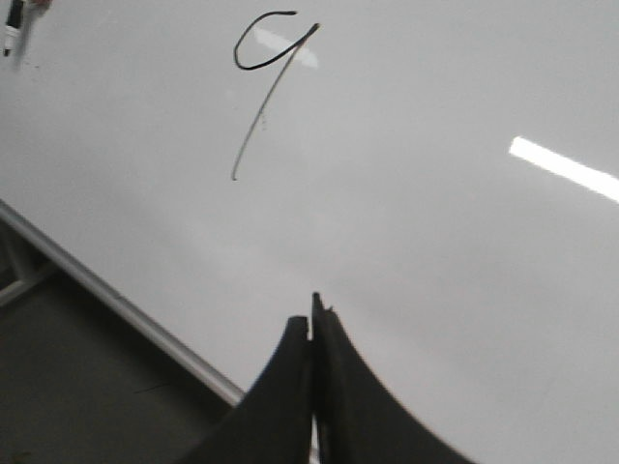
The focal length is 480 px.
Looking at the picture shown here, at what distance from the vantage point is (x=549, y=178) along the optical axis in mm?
311

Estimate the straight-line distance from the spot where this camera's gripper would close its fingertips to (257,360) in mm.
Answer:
320

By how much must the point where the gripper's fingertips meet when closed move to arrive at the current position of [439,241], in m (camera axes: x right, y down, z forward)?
(0.093, -0.017, 0.228)

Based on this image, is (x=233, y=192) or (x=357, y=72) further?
(x=233, y=192)

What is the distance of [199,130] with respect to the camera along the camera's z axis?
430mm

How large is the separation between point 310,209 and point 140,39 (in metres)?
0.235

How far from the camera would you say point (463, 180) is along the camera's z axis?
33.4 cm

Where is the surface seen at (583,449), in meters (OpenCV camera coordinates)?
(0.183, 0.150, 0.315)

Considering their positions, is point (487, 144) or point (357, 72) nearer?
point (487, 144)

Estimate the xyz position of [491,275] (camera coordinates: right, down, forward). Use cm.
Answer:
(12.8, 3.7, 33.1)

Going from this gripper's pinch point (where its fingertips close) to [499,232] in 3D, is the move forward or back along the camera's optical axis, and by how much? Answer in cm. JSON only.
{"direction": "forward", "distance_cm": 21.0}

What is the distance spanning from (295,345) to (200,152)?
35.9cm

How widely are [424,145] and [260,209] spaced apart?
0.480 ft

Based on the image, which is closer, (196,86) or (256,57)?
(256,57)

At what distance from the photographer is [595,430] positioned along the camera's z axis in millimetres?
312

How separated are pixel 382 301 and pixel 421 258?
0.045 meters

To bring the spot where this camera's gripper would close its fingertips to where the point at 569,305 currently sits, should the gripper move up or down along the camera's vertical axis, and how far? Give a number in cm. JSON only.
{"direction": "down", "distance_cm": 2.3}

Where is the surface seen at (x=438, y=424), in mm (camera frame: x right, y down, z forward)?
(98, 151, 356)

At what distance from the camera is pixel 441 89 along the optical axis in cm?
33.7

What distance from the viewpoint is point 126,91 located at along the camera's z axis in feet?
1.514

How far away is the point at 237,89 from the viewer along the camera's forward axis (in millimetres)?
411

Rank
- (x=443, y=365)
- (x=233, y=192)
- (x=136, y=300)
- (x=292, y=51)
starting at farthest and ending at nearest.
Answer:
(x=136, y=300)
(x=233, y=192)
(x=292, y=51)
(x=443, y=365)

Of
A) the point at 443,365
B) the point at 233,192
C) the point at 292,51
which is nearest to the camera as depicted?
the point at 443,365

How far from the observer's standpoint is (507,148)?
321 millimetres

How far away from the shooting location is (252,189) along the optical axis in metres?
0.410

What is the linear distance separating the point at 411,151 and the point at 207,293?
0.731 ft

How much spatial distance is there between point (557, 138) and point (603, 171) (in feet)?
0.109
